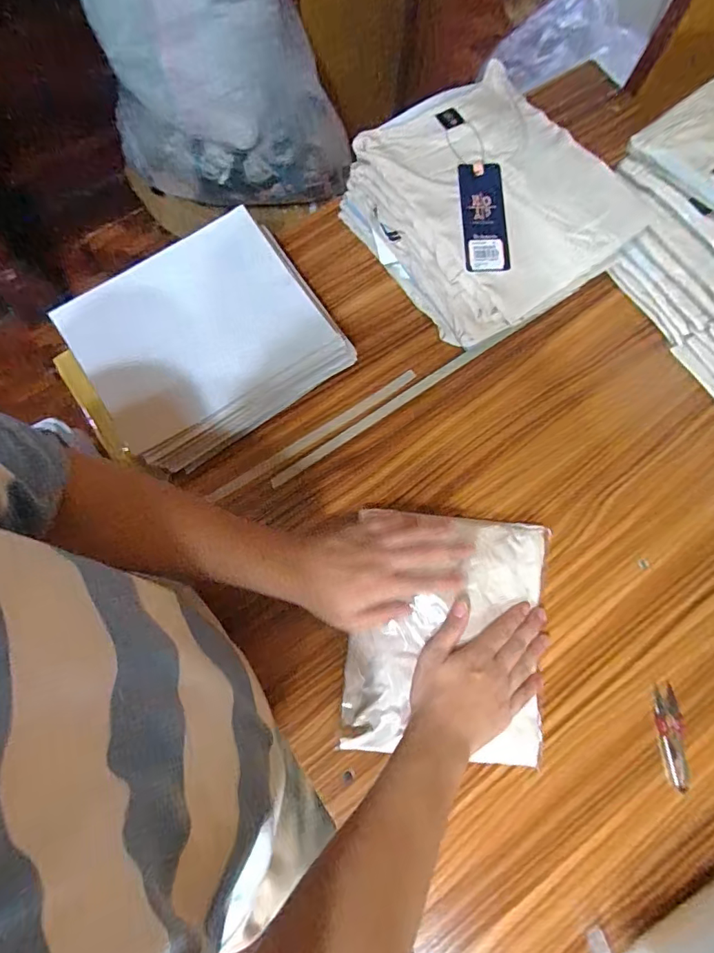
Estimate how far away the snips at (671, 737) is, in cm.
50.6
